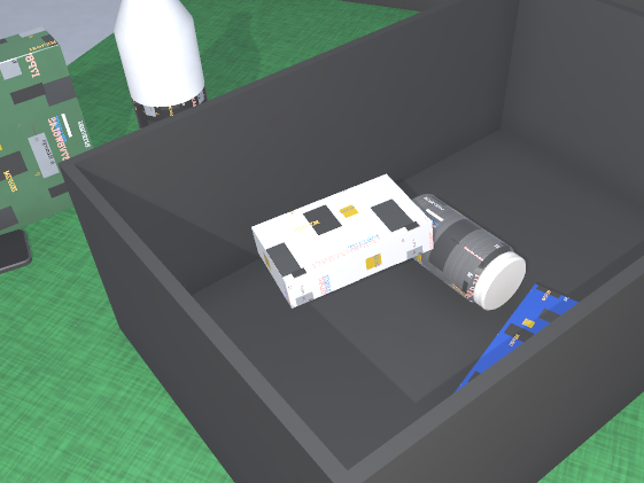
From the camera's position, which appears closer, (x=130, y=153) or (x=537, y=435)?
(x=537, y=435)

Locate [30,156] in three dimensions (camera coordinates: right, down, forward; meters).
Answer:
(-0.355, -0.103, 0.849)

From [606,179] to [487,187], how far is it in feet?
0.481

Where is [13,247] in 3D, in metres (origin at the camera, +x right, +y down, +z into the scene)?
(-0.380, 0.007, 0.855)

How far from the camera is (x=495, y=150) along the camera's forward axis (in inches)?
37.94

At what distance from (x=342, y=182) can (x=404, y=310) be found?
0.184 metres

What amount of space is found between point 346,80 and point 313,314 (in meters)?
0.255

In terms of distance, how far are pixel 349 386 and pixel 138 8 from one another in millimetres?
448

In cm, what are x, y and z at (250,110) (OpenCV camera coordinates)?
(-7.1, -13.1, 70.3)

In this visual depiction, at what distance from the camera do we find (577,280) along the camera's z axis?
2.545 feet

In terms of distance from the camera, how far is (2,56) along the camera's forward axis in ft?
2.566

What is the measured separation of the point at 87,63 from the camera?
122.1 centimetres

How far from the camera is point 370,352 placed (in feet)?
2.341

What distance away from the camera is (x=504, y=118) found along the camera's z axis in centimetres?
98.7

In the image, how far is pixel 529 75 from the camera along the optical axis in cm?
91.7

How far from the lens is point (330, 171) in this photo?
824 mm

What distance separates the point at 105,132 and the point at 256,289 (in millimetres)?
427

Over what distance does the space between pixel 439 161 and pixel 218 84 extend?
0.406m

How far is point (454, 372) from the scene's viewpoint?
69.1 centimetres
